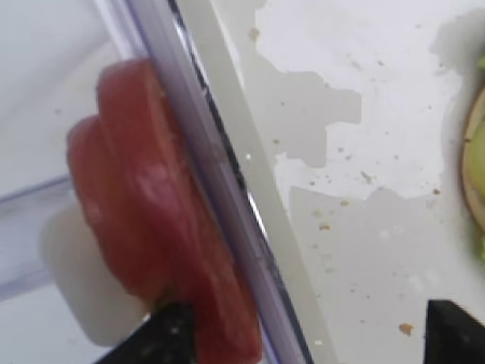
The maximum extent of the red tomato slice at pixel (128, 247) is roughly two inches.
